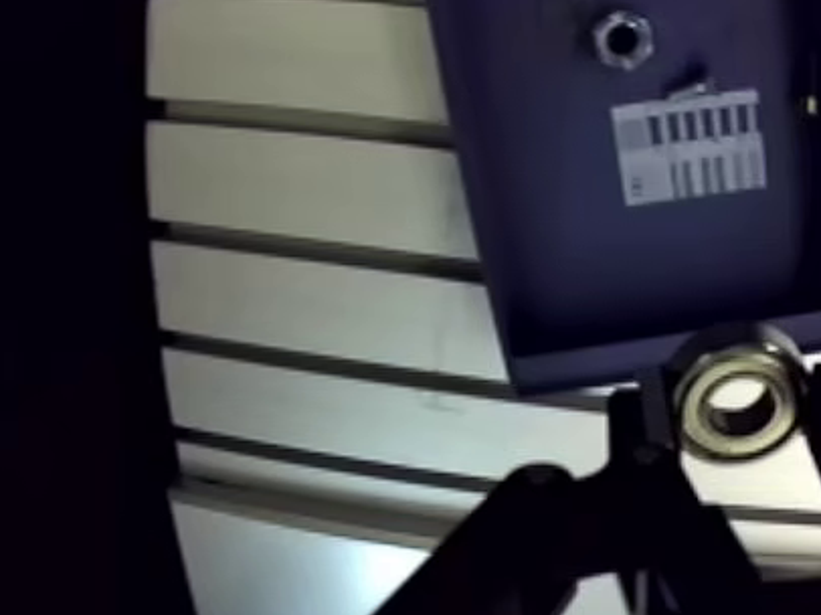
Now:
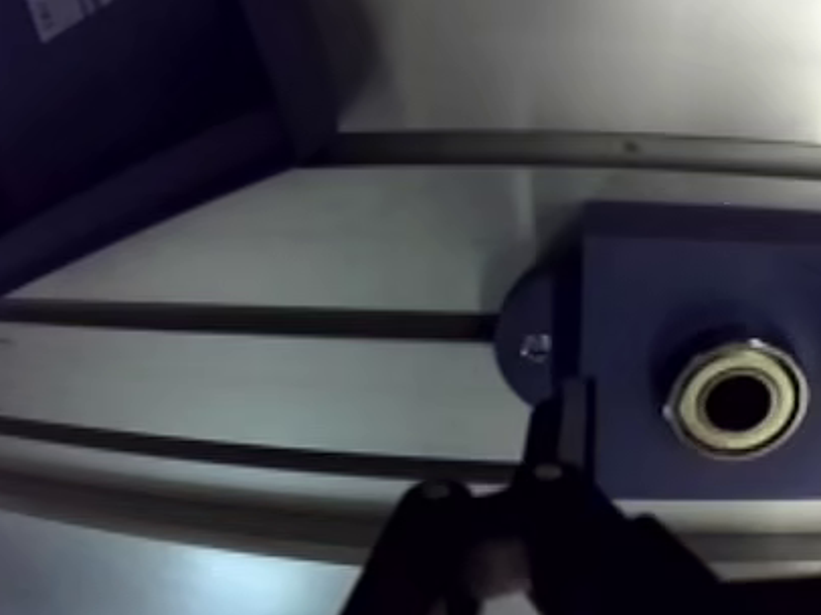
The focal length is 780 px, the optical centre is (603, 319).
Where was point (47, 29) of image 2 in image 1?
[634, 196]
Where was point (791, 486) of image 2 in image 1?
out of view
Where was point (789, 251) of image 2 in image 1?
out of view
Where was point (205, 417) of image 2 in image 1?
hidden
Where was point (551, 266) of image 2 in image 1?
out of view
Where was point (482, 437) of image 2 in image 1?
out of view
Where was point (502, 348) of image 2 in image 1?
out of view
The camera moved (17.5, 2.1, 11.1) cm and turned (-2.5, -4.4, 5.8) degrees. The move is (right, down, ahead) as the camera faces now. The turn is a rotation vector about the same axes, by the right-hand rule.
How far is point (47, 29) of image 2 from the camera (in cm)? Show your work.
Match in image 1: (634, 196)
Lens distortion: too large to triangulate
Estimated depth ≈ 15.7 cm
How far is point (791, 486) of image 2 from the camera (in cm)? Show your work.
Match in image 1: out of view, so can't triangulate
Estimated depth ≈ 20.0 cm
